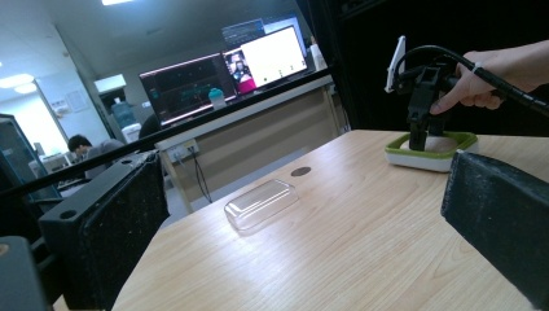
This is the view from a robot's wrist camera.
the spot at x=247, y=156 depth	154 centimeters.
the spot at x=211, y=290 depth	36 centimeters.
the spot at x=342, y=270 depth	32 centimeters.
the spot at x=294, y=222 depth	45 centimeters.
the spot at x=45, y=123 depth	347 centimeters.
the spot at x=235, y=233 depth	48 centimeters.
